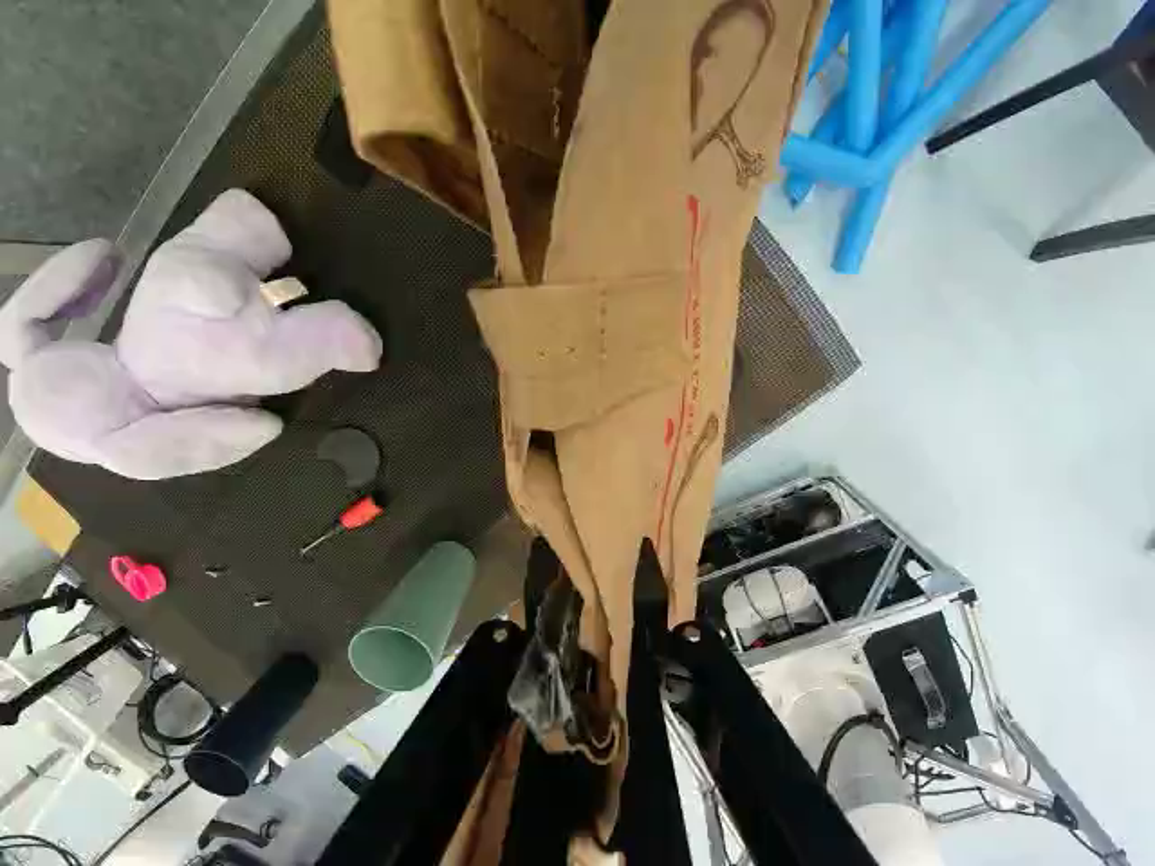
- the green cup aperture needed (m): 0.078
